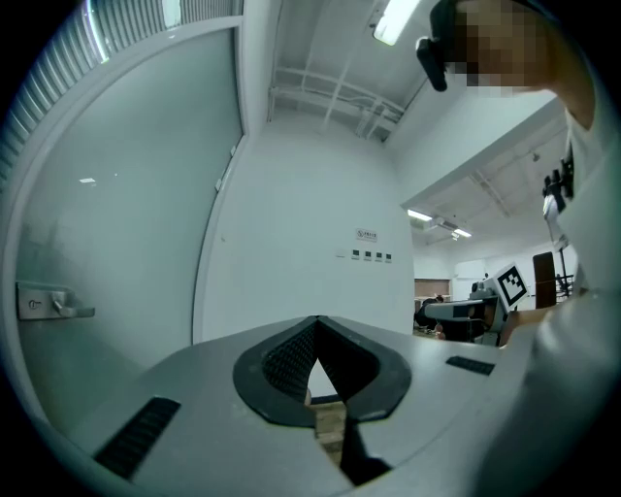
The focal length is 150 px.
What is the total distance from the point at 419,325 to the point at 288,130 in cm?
501.1

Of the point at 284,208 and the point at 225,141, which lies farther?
the point at 284,208

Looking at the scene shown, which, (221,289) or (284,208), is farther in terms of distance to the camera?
(284,208)

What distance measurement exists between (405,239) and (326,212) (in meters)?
1.02

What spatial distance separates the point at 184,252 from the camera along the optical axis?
0.66 metres

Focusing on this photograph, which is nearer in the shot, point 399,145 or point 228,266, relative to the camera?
point 228,266

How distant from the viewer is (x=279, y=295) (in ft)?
3.71

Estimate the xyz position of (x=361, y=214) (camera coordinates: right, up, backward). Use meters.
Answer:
(0.527, 0.352, -1.503)

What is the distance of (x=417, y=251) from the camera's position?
15.165ft

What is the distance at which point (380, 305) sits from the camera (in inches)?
51.79

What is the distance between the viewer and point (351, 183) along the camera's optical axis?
1.57 meters

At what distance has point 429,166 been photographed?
1264mm

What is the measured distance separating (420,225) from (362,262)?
175.48 inches

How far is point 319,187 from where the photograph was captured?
1.46 m

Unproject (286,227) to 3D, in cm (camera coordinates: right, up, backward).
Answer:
(-22.3, 17.0, -127.5)

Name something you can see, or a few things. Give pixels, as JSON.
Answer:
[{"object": "handle", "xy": [57, 303]}]

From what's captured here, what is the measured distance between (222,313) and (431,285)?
6476 mm

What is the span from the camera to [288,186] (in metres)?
1.38
